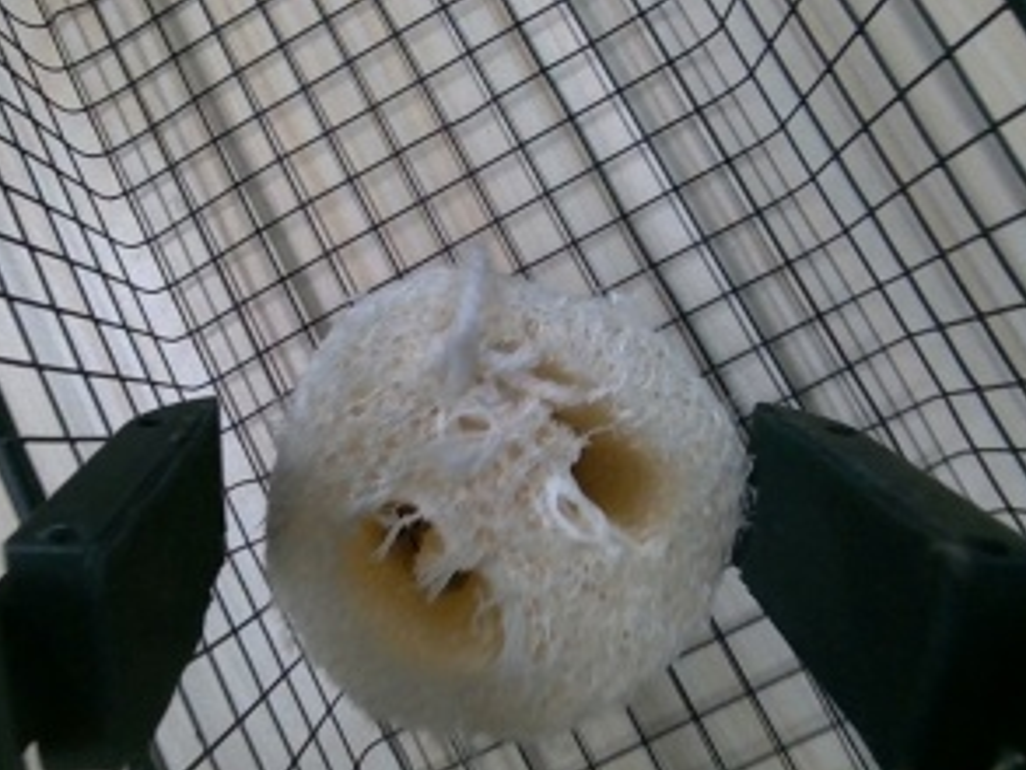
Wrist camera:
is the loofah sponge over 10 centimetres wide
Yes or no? No.
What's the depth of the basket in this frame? Around 17.6 centimetres.
